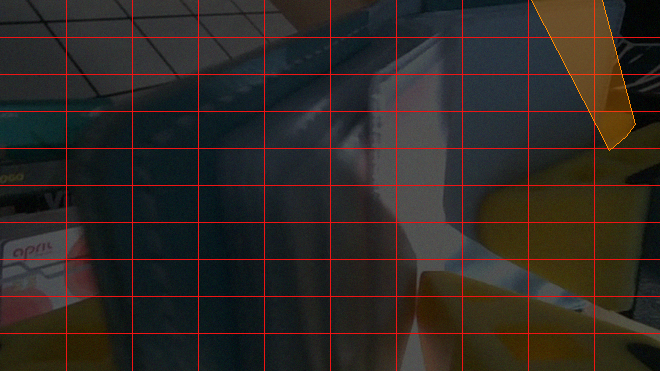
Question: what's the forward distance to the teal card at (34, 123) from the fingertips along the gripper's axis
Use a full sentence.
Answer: Ignoring sideways offset, the teal card at (34, 123) is ahead of the fingertips along the approach axis by 18.9 centimetres.

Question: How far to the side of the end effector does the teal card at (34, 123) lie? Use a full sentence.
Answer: Centering the tool tip on the teal card at (34, 123) calls for a sideways translation of 16.7 centimetres left.

